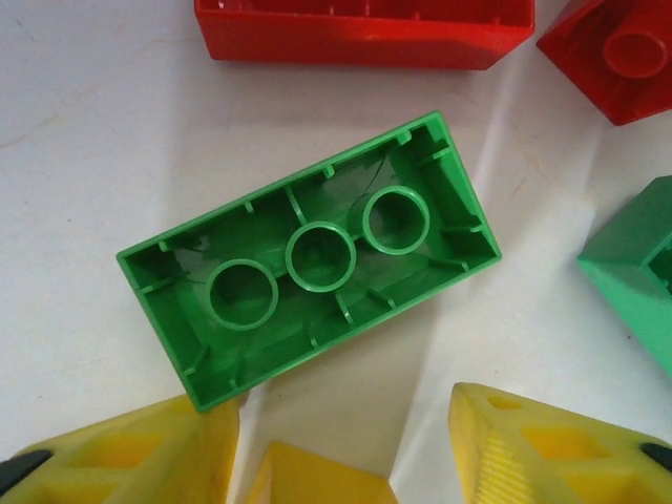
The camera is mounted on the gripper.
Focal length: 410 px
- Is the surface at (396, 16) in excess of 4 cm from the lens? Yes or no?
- yes
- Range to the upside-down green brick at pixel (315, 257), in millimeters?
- 91 mm
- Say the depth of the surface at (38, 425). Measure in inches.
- 3.5 in
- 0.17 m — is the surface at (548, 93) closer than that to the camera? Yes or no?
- yes
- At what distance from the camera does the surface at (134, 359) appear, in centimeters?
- 9.1 cm
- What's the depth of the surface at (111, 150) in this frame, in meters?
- 0.089 m
